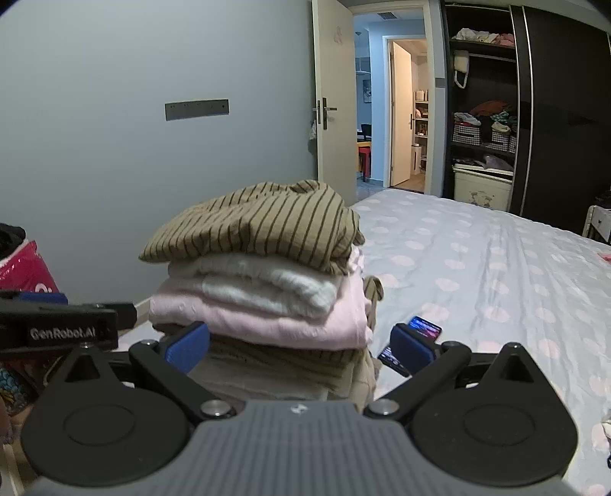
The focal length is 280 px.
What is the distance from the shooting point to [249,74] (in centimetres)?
151.1

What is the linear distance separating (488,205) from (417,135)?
6.448 feet

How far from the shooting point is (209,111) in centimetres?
138.7

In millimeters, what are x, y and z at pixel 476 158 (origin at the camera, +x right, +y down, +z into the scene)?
(1656, -941, 2246)

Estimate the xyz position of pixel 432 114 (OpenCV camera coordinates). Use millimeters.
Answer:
(1171, -1296, 2175)

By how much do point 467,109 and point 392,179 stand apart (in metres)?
1.597

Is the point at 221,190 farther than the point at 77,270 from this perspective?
Yes

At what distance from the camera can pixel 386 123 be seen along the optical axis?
3.457 metres

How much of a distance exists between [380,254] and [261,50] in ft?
5.113

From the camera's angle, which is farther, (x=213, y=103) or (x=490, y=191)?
(x=490, y=191)

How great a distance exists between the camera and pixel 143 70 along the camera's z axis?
3.299 feet

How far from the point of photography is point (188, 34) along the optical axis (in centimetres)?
110.1

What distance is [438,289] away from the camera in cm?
73.7

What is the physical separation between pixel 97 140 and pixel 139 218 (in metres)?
0.449

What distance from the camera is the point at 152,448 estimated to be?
0.133 feet

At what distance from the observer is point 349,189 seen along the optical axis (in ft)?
8.982
